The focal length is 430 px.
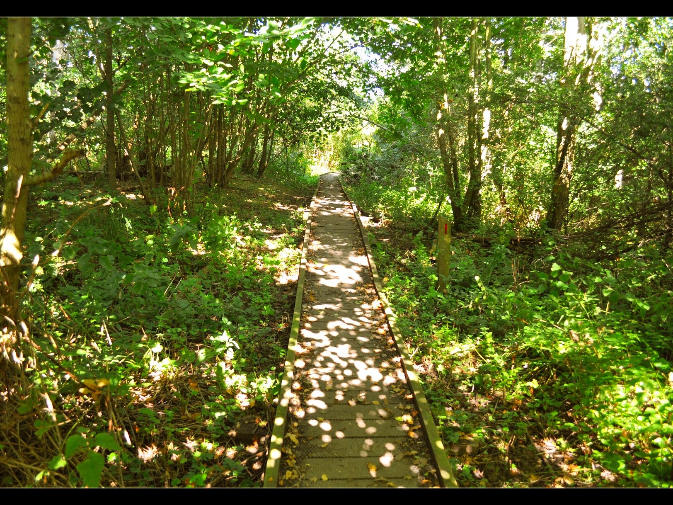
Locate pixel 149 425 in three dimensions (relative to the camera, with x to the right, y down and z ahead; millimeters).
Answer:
(-1659, 1534, 3857)

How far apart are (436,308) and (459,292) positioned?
67 cm

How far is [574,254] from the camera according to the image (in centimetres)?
641

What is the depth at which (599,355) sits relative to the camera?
396 centimetres

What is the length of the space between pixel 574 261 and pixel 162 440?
5.13m

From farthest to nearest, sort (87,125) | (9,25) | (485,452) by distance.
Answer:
(87,125)
(485,452)
(9,25)

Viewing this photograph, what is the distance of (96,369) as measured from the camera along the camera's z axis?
132 inches

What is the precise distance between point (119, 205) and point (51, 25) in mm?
5416

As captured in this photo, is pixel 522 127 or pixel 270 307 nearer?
pixel 270 307

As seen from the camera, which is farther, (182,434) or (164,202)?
(164,202)

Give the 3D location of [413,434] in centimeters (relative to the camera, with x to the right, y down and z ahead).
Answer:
(70, 166, 393)

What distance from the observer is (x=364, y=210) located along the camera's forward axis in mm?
13851

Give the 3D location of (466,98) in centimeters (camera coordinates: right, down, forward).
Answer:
(259, -307, 858)

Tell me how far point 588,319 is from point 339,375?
8.84 ft

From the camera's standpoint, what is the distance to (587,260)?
6.00 m

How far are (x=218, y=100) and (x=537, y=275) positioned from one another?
515cm

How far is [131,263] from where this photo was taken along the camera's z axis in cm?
421

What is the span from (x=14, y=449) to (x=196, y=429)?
140 centimetres

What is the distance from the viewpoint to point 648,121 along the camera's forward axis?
4750 mm

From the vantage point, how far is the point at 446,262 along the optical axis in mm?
7021

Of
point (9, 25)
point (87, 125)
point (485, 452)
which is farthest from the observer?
point (87, 125)

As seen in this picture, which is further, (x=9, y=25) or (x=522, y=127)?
(x=522, y=127)

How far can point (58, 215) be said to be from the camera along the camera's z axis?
6.37m
